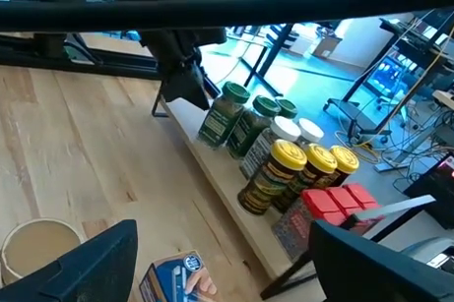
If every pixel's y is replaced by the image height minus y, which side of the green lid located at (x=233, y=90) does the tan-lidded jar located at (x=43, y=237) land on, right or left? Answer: left
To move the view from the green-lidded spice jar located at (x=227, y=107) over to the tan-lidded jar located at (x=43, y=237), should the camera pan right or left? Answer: left
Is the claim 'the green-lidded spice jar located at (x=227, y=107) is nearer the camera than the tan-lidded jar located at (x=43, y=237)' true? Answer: no
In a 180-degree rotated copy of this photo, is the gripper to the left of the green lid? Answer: no
